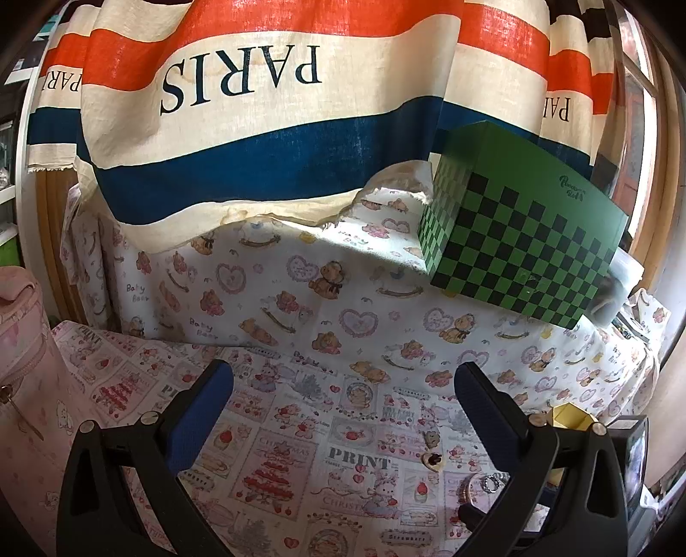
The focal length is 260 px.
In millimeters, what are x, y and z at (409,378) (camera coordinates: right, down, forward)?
(75, 101, 270)

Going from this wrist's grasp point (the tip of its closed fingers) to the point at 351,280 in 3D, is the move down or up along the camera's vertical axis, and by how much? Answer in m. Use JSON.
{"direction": "up", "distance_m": 0.039}

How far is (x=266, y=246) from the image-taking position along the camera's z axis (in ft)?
0.743

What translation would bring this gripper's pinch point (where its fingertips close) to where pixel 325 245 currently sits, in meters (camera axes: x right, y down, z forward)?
(-0.013, -0.069, 0.092)

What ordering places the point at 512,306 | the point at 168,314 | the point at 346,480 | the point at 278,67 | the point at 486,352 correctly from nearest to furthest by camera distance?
the point at 278,67
the point at 346,480
the point at 512,306
the point at 486,352
the point at 168,314

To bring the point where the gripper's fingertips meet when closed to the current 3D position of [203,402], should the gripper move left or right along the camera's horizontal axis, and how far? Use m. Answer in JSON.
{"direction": "left", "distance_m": 0.049}

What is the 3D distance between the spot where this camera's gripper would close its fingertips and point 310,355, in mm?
155

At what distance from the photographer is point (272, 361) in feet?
0.902

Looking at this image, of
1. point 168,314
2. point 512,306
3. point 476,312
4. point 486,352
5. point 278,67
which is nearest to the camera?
point 278,67

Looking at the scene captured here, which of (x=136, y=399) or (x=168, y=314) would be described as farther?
(x=168, y=314)

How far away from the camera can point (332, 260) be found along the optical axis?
225 mm

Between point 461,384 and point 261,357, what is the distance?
0.752 ft

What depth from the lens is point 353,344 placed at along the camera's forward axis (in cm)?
26.0

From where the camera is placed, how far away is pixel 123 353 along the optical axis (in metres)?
0.220

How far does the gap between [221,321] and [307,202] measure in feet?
0.535

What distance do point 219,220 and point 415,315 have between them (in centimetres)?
19.7

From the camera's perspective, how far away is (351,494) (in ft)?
0.522

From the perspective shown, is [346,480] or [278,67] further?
[346,480]

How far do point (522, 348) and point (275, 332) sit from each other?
0.271 meters

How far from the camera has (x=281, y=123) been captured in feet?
0.519

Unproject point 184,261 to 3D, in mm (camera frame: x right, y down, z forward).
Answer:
(-169, -27, 247)

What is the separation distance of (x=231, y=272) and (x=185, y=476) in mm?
193

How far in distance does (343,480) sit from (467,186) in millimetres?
239

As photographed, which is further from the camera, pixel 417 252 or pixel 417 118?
pixel 417 252

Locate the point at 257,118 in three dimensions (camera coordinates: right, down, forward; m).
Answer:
(-0.057, -0.114, 0.146)

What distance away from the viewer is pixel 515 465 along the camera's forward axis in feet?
0.168

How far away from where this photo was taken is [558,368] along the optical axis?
9.29 inches
